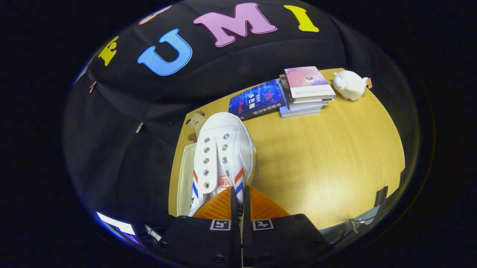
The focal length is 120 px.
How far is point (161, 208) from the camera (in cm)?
73.3
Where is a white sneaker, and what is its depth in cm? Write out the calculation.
Position in the image: (226, 150)
Endpoints: (193, 162), (253, 169)
Size in the image = √((253 - 193)² + (169 - 162)²) = 60 px
Real size ≈ 7.6 cm
Distance = focal length · real size / size in the image = 120 · 7.6 / 60 = 15.2 cm
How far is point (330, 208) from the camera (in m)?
0.220
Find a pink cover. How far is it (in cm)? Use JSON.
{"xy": [303, 76], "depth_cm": 39.9}
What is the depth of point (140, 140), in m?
0.823
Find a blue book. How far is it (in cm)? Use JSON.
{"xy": [261, 101], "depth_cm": 47.4}
